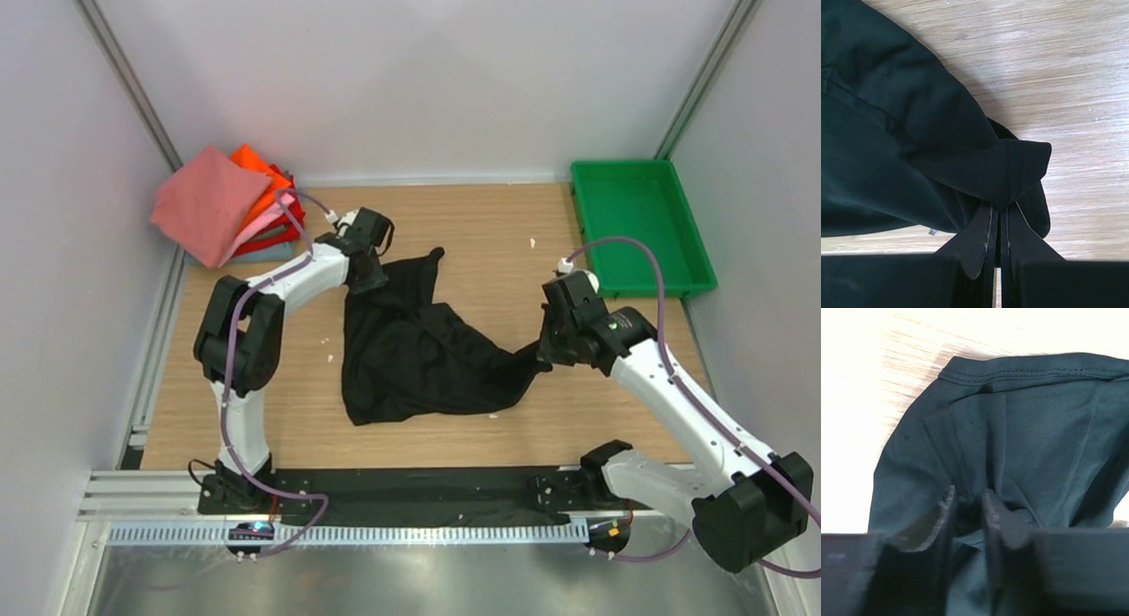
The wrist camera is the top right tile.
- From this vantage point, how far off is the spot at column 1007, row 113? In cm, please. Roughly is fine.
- Roughly 25 cm.
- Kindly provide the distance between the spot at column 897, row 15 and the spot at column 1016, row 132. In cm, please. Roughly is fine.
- Roughly 12 cm.
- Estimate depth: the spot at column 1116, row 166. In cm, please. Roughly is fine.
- Roughly 25 cm.
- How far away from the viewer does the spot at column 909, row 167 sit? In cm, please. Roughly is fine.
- Roughly 27 cm.
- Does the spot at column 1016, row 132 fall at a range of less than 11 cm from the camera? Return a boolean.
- False
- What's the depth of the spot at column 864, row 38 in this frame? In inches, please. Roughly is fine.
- Roughly 10 in.
